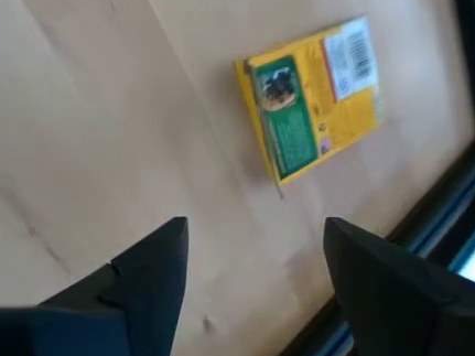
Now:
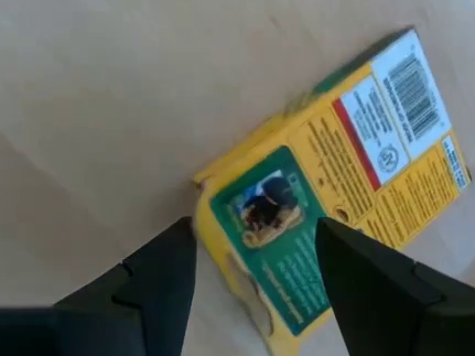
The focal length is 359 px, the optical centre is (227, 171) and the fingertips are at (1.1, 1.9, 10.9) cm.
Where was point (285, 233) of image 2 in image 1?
[284, 108]
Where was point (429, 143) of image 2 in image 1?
[365, 85]
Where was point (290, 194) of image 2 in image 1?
[290, 85]
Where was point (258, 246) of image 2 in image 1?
[269, 110]
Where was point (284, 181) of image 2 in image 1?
[289, 76]
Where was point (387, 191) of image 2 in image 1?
[341, 105]
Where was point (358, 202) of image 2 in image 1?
[325, 106]
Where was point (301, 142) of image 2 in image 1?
[300, 56]
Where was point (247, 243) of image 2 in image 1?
[263, 105]
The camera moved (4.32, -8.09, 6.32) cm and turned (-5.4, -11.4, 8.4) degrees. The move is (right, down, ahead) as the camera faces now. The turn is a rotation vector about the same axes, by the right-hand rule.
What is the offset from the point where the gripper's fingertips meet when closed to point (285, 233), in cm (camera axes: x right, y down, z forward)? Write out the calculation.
In image 1: (284, 108)
Lens distortion: small
With the camera's turn undone = (284, 108) rotated by (5.4, 11.4, -8.4) degrees = (349, 54)
Parallax in y = 54 - 233 = -179 px
Pixels from centre = 54 - 171 = -117 px
Depth = (focal length * move down - pixels from centre * move ahead) / parallax = (359 * (-8.09) - (-117) * 6.32) / (-179) = (-2904.31 - (-739.44)) / (-179) = -2164.87 / (-179) = 12.1 cm
Right of the camera = (x - centre x) * depth / focal length = (285 - 227) * 12.1 / 359 = 2.0 cm
Down from the camera = (y - centre y) * depth / focal length = (233 - 171) * 12.1 / 359 = 2.1 cm
Offset = (right, down, depth) - fingertips = (2.0, 2.1, 12.1) - (1.1, 1.9, 10.9) = (0.9, 0.2, 1.2) cm
If I closed now, would that point be between the fingertips? maybe
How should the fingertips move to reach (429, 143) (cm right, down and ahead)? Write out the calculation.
In image 1: (365, 85)
Lens distortion: small
With the camera's turn undone = (365, 85) rotated by (5.4, 11.4, -8.4) degrees = (442, 9)
Parallax in y = 9 - 143 = -134 px
Pixels from centre = 9 - 171 = -162 px
Depth = (focal length * move down - pixels from centre * move ahead) / parallax = (359 * (-8.09) - (-162) * 6.32) / (-134) = (-2904.31 - (-1023.84)) / (-134) = -1880.47 / (-134) = 14.0 cm
Right of the camera = (x - centre x) * depth / focal length = (429 - 227) * 14.0 / 359 = 7.9 cm
Down from the camera = (y - centre y) * depth / focal length = (143 - 171) * 14.0 / 359 = -1.1 cm
Offset = (right, down, depth) - fingertips = (7.9, -1.1, 14.0) - (1.1, 1.9, 10.9) = (6.8, -3.0, 3.1) cm
If I closed now, would that point be between the fingertips? no
